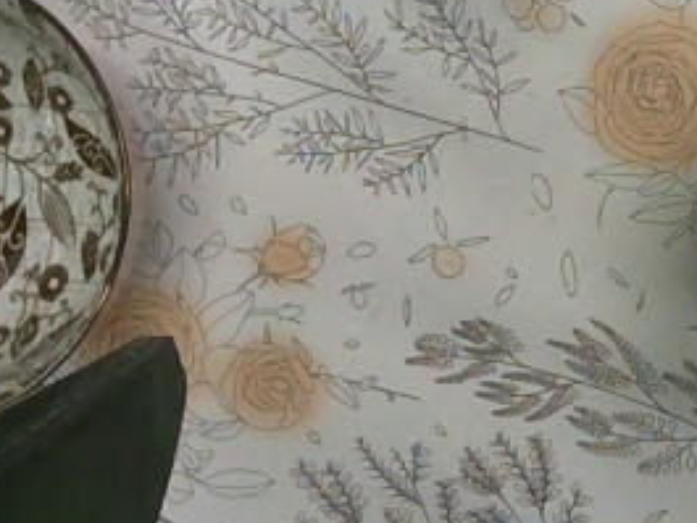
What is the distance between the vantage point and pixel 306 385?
1.013 ft

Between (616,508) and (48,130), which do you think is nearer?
(616,508)

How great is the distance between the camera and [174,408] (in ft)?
0.501

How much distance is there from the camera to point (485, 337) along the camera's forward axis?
0.970 feet

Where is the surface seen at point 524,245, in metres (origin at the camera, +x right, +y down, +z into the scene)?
(0.051, -0.005, 0.292)

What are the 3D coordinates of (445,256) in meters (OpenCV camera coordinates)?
(0.029, -0.002, 0.297)

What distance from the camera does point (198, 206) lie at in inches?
12.39

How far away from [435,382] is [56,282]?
0.114 m

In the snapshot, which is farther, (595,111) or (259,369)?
(259,369)

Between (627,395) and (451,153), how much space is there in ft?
0.279

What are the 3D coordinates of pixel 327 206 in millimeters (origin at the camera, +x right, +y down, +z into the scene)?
(-5, -16, 305)

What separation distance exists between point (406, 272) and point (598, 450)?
0.245 feet

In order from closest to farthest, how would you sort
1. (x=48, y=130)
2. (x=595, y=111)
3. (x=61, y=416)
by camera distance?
1. (x=61, y=416)
2. (x=595, y=111)
3. (x=48, y=130)

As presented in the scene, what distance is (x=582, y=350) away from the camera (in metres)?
0.289

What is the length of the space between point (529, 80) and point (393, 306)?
0.076 metres

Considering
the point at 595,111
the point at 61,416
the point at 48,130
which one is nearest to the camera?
the point at 61,416

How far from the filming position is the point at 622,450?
0.942 ft

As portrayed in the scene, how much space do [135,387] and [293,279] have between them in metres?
0.175

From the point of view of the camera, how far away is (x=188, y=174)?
12.42 inches

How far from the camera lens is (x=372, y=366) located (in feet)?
0.996

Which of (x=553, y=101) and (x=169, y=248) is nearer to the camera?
(x=553, y=101)

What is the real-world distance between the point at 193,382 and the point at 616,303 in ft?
0.418

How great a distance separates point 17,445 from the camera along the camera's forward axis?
0.104m
